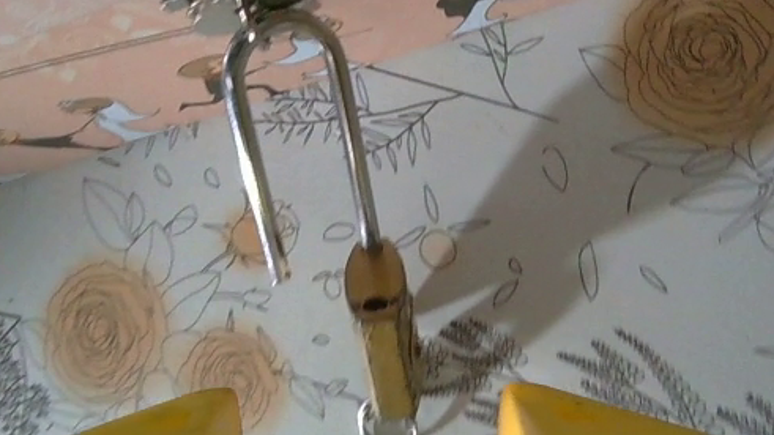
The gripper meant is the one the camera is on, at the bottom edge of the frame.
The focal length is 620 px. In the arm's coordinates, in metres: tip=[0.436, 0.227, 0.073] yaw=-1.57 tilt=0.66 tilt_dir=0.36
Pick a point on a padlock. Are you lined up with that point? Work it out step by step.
Padlock: at (380, 309)
Where the gripper would land, going straight down: (408, 387)
Gap right in the image ≈ -0.003 m
Gap up in the image ≈ 0.015 m
Image right, in the arm's axes = (cos(yaw), sin(yaw)) = (cos(-1.57), sin(-1.57)) = (0.001, -1.000)
Image up, in the arm's axes = (-sin(yaw), cos(yaw)) = (1.000, 0.001)
Move = gap right × image right + gap up × image up = -0.003 × (0.001, -1.000) + 0.015 × (1.000, 0.001) = (0.015, 0.003) m
Goal = tip + move = (0.436, 0.227) + (0.015, 0.003) = (0.451, 0.230) m
Distance to move = √(0.015² + 0.003²) = 0.015 m
Lined up (within 0.02 m)? 0.015 < 0.02, so yes
